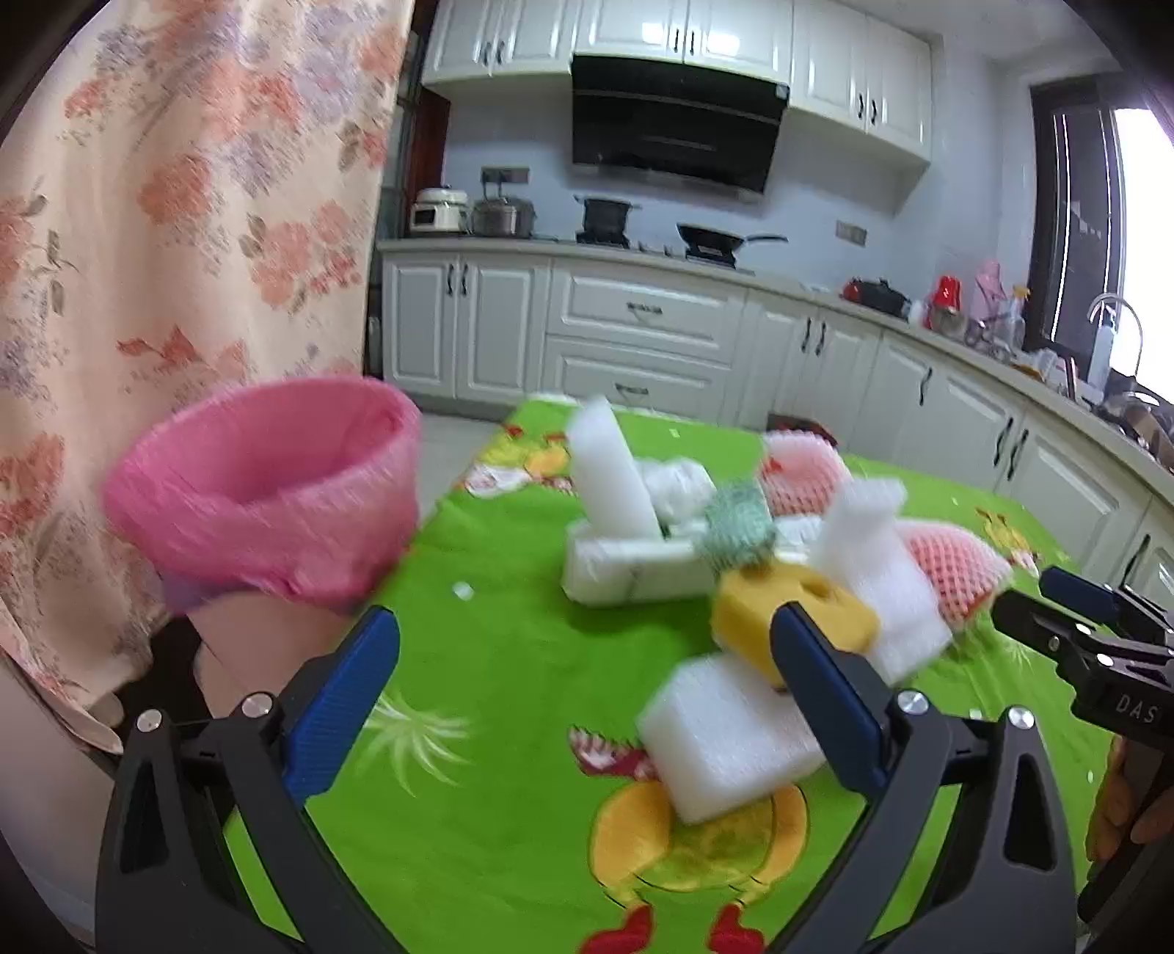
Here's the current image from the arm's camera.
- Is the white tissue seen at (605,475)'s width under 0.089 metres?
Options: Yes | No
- Yes
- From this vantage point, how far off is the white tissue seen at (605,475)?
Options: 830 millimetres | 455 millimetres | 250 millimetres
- 250 millimetres
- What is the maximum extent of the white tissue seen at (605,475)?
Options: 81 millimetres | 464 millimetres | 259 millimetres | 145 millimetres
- 81 millimetres
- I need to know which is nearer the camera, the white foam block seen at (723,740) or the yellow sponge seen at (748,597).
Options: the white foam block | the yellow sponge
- the white foam block
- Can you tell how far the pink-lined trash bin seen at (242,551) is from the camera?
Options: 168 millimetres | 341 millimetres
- 168 millimetres
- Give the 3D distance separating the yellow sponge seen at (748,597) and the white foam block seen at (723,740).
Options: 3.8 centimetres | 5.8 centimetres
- 5.8 centimetres
